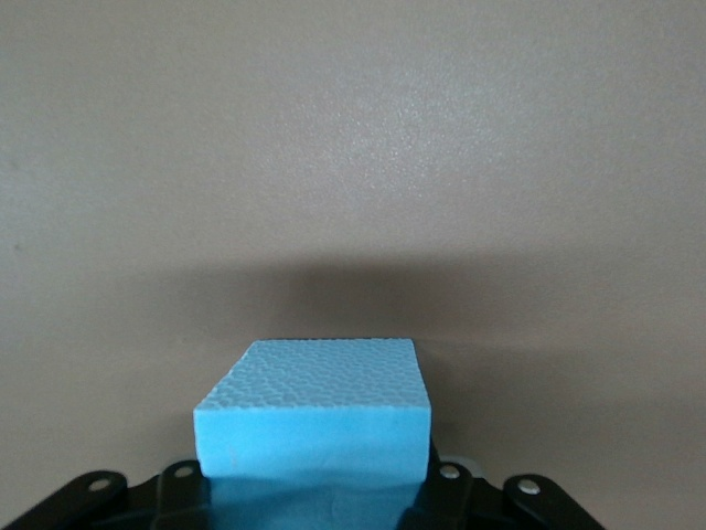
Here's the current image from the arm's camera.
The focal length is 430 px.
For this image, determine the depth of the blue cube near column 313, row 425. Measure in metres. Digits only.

0.101

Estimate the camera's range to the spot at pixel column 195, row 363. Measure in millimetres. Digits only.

154

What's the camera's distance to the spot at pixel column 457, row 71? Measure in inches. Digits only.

5.2

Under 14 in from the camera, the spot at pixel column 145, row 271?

yes

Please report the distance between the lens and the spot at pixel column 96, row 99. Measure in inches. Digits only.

5.6

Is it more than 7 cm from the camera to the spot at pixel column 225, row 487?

yes

